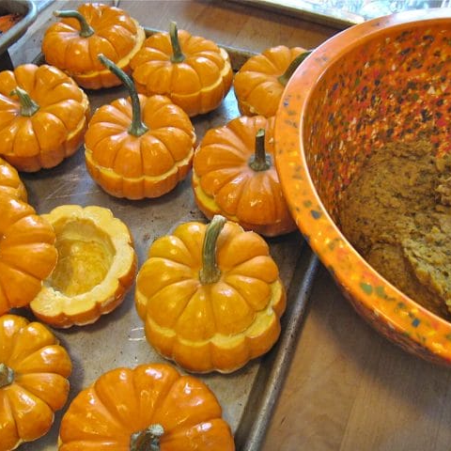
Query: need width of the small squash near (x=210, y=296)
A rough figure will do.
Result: Approx. 8 centimeters.
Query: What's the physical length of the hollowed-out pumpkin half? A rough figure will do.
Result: Approx. 8 centimeters.
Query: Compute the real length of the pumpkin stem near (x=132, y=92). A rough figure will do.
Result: Approx. 6 centimeters.
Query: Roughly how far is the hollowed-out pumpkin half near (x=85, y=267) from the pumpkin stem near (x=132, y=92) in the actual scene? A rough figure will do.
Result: Approx. 11 centimeters.
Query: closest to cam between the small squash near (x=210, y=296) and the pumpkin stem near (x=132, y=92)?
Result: The small squash.
